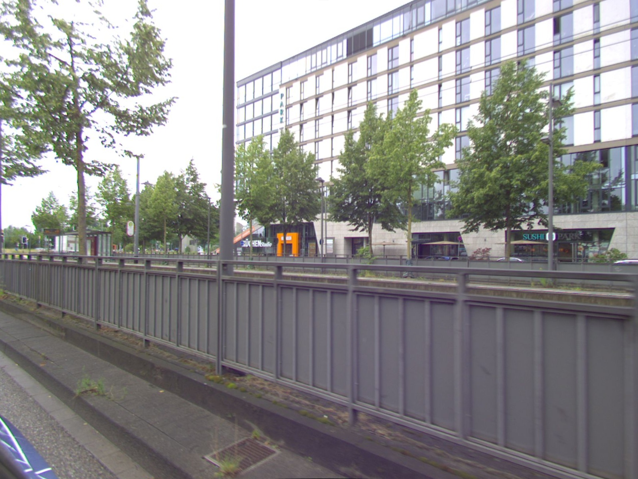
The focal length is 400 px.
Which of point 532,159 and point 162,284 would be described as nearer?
point 162,284

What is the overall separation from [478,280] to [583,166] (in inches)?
477

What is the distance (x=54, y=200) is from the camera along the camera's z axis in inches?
1955

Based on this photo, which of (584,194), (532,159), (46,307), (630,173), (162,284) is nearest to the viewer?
(46,307)

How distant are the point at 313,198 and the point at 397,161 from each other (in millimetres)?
22588

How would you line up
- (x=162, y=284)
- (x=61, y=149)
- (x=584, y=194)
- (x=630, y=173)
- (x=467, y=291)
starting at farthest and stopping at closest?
(x=630, y=173)
(x=584, y=194)
(x=162, y=284)
(x=467, y=291)
(x=61, y=149)

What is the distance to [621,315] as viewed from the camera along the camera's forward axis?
831cm

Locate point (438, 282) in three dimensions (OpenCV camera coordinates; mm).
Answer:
(4109, 1443, 13671)

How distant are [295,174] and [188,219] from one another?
20.1 meters

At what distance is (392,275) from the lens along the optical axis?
54.5 ft

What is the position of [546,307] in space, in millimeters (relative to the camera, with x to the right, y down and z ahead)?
(5515, 1617, 9553)

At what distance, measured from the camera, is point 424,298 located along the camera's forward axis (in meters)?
11.6

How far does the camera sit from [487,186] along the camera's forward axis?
2313 centimetres

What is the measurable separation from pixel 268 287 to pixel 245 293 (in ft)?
8.86

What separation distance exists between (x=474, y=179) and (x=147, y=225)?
45822mm

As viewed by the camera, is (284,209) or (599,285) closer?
(599,285)

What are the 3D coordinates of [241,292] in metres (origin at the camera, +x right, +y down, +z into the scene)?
(-2.51, 1.66, 12.92)

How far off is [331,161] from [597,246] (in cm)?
3040

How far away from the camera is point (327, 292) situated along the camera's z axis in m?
13.2

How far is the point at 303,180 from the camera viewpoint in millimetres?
35252

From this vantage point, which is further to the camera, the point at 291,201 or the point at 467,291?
the point at 291,201

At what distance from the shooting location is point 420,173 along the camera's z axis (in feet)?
48.7

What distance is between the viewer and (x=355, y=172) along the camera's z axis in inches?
1160
